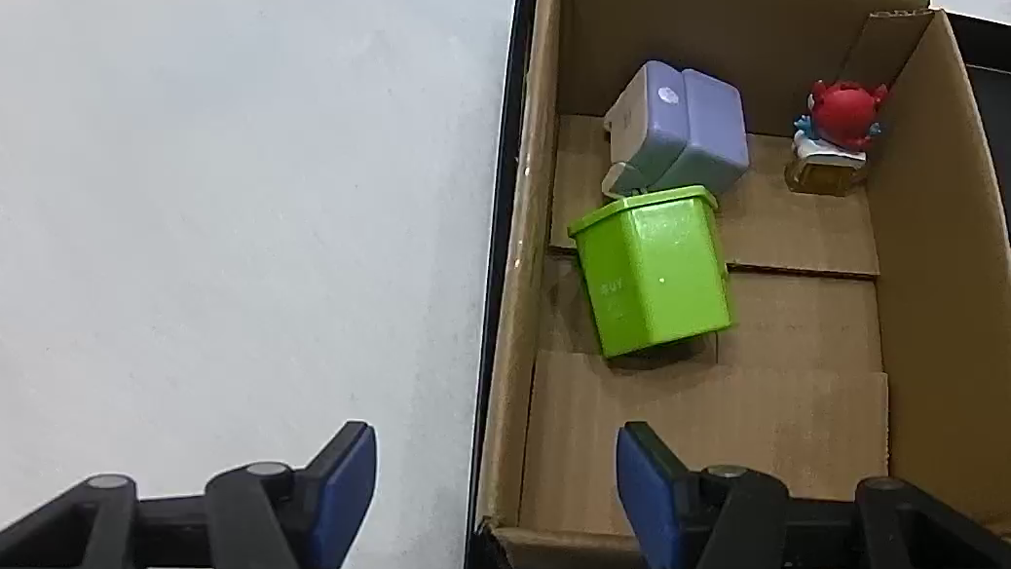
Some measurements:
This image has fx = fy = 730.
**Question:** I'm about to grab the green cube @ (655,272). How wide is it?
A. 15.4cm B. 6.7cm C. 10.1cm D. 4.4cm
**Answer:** D

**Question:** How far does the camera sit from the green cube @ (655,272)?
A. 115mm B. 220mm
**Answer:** B

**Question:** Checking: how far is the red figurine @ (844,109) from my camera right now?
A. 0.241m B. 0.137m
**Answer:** A

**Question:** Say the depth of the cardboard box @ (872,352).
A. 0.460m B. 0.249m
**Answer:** B

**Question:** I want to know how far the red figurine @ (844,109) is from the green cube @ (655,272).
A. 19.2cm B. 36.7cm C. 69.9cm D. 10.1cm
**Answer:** D

